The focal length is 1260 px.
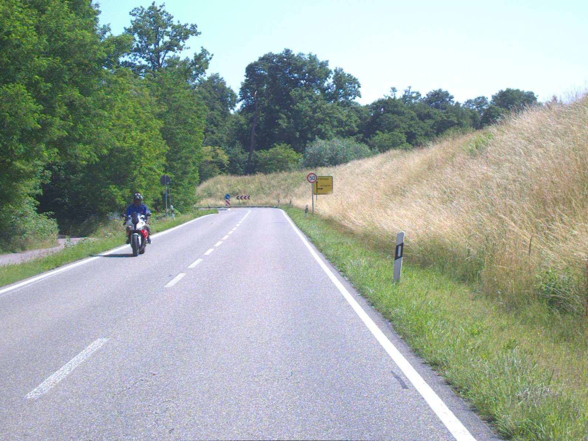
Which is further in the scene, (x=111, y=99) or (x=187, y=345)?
(x=111, y=99)

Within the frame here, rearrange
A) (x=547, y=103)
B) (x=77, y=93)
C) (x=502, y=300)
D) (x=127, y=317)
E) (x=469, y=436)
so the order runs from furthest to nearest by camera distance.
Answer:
(x=77, y=93) → (x=547, y=103) → (x=502, y=300) → (x=127, y=317) → (x=469, y=436)

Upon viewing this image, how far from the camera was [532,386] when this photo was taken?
8.93 metres

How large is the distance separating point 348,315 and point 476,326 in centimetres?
269

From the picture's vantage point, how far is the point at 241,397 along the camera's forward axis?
378 inches

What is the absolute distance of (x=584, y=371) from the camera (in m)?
10.6

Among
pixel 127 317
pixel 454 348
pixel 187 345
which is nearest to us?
pixel 454 348

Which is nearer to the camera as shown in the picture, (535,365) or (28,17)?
(535,365)

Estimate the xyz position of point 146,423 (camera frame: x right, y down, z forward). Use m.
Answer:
(-0.99, 1.35, 8.44)

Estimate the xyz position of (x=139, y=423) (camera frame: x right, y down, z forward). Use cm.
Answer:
(-104, 136, 845)

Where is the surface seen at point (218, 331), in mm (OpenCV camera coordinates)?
(-859, 1250, 14267)

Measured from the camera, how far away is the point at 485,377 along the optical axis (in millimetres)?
9859

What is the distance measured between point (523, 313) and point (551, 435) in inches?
332

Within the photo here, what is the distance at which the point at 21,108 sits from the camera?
4560cm

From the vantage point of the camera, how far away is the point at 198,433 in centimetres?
807

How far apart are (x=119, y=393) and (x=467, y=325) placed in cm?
536

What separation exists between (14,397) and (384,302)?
30.3ft

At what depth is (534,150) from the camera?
32.1m

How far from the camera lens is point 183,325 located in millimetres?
14733

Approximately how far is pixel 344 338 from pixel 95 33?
122 ft

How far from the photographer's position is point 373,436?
8036 millimetres

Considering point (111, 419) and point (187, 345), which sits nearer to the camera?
point (111, 419)

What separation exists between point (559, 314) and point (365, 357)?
3.65 metres
